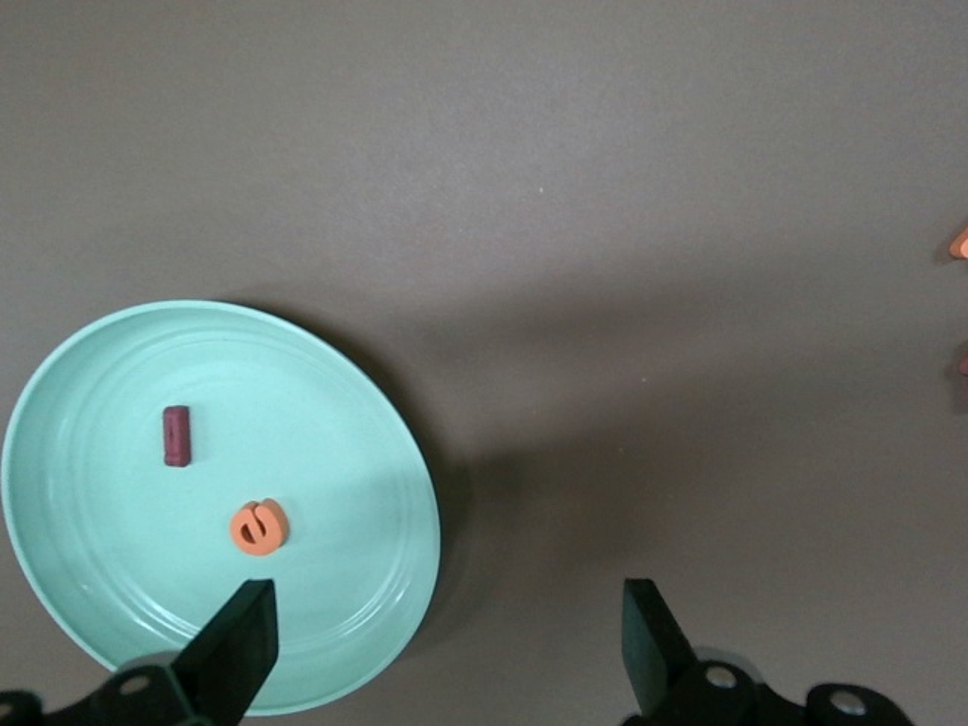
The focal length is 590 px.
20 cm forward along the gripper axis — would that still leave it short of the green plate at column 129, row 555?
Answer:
No.
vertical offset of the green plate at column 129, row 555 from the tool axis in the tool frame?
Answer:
3.8 cm down.
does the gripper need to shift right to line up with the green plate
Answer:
No.
